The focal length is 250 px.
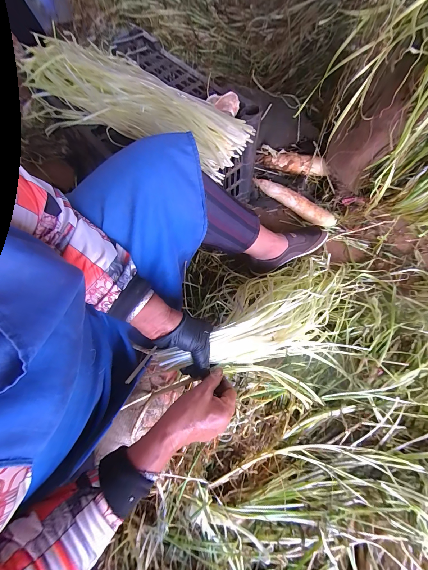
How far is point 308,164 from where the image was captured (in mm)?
803

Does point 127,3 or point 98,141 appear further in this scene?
point 127,3

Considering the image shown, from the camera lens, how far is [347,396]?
1.751 ft

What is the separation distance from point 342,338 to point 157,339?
467mm

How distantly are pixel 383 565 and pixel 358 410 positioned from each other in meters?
0.261

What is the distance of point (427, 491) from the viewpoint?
475 millimetres

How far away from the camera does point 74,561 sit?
23.7 centimetres

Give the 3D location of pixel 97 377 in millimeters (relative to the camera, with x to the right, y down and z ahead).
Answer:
(-154, 122, 325)

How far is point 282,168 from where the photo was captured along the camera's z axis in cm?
81.6

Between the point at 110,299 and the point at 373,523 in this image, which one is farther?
the point at 373,523

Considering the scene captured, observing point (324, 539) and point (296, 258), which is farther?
point (296, 258)

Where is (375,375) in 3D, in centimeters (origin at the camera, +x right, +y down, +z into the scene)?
(37.0, 20.8, 56.3)

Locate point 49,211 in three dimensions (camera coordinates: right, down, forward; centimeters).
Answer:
(-20.1, -9.0, 30.1)

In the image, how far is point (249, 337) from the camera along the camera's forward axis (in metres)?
0.434

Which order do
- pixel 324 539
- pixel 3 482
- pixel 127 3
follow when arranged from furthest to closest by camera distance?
pixel 127 3 → pixel 324 539 → pixel 3 482

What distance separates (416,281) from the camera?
0.725 meters

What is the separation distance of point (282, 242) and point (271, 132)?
401 mm

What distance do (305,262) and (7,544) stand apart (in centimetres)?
74.9

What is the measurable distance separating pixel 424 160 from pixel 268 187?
1.239 feet

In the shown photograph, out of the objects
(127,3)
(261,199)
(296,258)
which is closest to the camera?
(296,258)

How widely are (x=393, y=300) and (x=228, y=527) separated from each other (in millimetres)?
656

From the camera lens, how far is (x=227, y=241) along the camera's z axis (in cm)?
54.2

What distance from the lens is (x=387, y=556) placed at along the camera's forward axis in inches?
18.25
